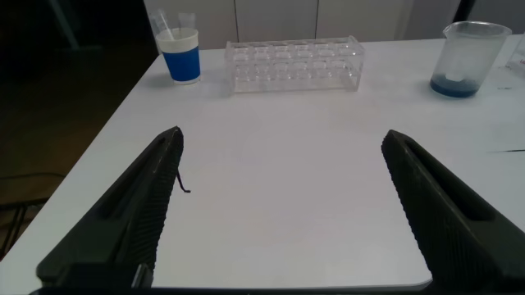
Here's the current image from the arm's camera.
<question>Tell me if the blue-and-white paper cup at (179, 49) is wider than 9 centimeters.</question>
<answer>no</answer>
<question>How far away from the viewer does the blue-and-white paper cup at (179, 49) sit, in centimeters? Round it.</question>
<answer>48</answer>
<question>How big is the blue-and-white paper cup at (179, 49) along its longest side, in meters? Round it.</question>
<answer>0.11</answer>
